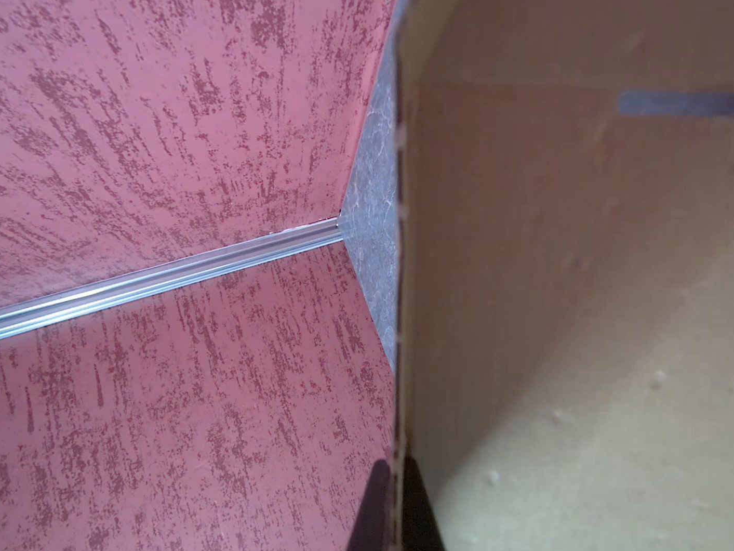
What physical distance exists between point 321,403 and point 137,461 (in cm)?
28.5

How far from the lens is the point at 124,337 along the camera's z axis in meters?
0.611

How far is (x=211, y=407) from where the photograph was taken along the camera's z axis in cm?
60.4

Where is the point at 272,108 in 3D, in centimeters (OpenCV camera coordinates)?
(-10.3, -17.5, 40.0)

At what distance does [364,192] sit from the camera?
49.7 cm

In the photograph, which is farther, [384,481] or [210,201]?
[210,201]

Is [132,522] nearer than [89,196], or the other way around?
[89,196]

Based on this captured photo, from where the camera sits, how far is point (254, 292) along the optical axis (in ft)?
2.216

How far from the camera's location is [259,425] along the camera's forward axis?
1.997 feet

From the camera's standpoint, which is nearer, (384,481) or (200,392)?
(384,481)

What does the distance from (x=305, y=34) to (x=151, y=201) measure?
0.924 feet

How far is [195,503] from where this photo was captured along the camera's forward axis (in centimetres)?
56.0

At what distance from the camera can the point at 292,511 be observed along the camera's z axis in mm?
579

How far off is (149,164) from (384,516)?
446mm

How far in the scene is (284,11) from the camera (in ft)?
1.003

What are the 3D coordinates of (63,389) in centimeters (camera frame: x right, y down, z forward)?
(-46.6, 16.4, 57.4)

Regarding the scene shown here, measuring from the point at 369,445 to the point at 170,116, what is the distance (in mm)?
547

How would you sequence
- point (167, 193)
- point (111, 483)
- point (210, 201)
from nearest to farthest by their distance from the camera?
point (167, 193) < point (210, 201) < point (111, 483)

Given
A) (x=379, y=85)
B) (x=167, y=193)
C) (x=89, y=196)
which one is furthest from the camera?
(x=167, y=193)

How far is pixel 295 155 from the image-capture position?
490mm

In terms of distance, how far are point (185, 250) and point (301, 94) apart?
355 mm

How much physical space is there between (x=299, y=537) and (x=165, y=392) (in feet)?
1.017

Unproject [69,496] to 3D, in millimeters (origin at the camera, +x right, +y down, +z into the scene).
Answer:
(-428, 299, 536)
